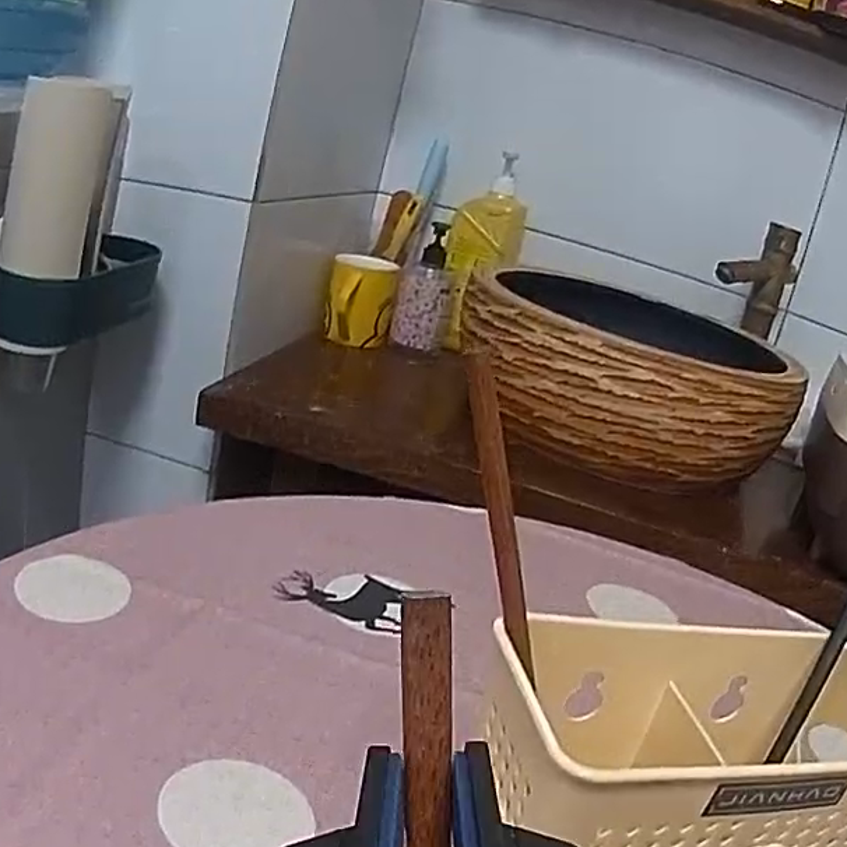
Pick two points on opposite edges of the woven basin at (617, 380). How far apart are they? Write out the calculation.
Real size ≈ 33.2 cm
Opposite edges: (466, 332), (783, 438)
Apparent size = sqrt((783 - 466)^2 + (438 - 332)^2) = 334 px
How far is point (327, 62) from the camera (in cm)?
81.0
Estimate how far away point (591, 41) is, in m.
0.98
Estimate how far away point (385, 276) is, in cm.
102.0
